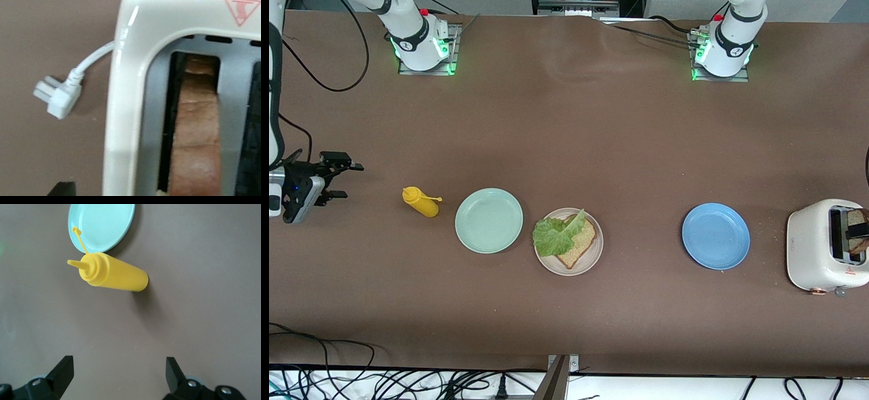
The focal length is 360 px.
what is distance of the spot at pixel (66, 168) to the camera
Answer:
396 millimetres
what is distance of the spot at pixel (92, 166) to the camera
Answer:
388 millimetres
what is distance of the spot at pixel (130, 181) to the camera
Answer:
196 millimetres
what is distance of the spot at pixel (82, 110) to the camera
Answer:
371 millimetres
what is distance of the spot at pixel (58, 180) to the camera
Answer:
403 millimetres
